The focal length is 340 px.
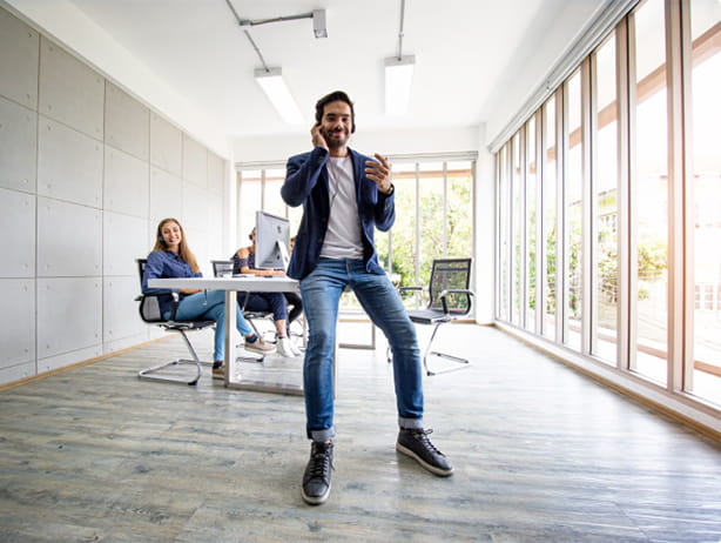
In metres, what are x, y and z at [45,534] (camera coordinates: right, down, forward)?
(-1.02, 0.85, 1.09)

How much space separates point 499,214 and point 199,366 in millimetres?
4872

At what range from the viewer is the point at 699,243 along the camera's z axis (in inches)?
78.3

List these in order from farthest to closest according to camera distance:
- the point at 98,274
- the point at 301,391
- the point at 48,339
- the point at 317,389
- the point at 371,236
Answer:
the point at 98,274 > the point at 48,339 > the point at 301,391 > the point at 371,236 > the point at 317,389

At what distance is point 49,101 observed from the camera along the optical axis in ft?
9.39

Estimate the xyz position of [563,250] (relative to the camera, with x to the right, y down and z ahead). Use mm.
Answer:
(2038, -207, 3381)

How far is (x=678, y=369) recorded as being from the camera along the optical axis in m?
2.02

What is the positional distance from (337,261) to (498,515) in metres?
1.12

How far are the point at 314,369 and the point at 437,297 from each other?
7.82 feet

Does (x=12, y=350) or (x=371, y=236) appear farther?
(x=12, y=350)

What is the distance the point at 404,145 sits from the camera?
229 inches

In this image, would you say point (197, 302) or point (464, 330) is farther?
point (464, 330)

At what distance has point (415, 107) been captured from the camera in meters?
4.96

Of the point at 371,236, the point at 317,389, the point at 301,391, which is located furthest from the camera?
the point at 301,391

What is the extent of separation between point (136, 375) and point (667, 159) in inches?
163

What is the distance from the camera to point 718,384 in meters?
1.95

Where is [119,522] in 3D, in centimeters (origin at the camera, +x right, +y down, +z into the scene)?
(-82, 85, 114)

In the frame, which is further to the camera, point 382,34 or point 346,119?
point 382,34

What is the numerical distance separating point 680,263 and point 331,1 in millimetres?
3338

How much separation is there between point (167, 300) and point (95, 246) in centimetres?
134

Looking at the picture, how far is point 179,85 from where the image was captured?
4.37m

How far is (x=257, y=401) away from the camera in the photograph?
2.25 meters

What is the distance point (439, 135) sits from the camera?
18.8ft
